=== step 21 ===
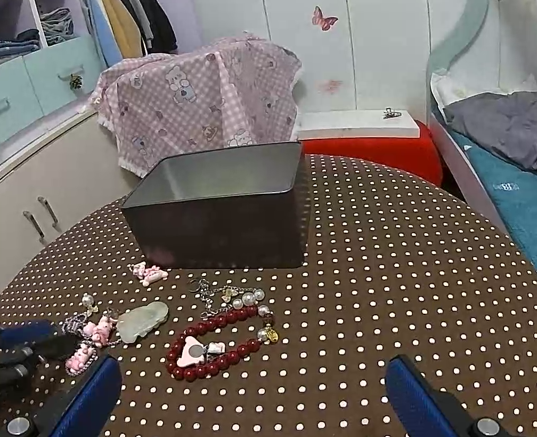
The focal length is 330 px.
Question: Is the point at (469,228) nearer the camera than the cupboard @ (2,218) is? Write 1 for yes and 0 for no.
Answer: 1

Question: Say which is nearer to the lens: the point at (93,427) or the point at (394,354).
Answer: That's the point at (93,427).

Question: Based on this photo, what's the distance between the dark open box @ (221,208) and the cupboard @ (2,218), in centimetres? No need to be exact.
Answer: It comes to 76 centimetres.

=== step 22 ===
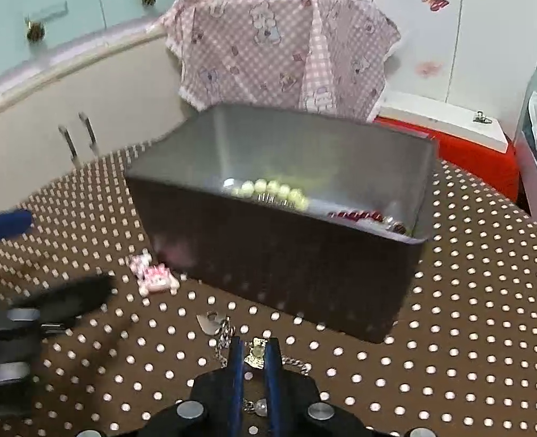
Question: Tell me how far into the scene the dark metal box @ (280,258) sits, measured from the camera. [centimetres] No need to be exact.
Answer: 14 centimetres.

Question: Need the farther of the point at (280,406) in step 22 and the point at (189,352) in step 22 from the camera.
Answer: the point at (189,352) in step 22

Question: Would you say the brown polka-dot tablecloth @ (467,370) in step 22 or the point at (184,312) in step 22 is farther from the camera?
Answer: The point at (184,312) in step 22, it's more distant.

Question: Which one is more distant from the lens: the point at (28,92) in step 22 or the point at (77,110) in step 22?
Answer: I'd go with the point at (77,110) in step 22.

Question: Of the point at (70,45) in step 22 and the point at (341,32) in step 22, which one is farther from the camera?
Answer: The point at (341,32) in step 22 sits farther back.

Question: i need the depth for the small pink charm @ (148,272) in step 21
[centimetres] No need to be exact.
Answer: It's roughly 27 centimetres from the lens.

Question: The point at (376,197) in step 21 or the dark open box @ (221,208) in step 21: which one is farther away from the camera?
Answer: The point at (376,197) in step 21, by depth.

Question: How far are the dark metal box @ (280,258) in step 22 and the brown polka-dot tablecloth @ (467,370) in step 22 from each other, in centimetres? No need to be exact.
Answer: I get 11 centimetres.

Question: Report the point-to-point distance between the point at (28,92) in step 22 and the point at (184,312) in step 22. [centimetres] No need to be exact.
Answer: Around 73 centimetres, point to point.

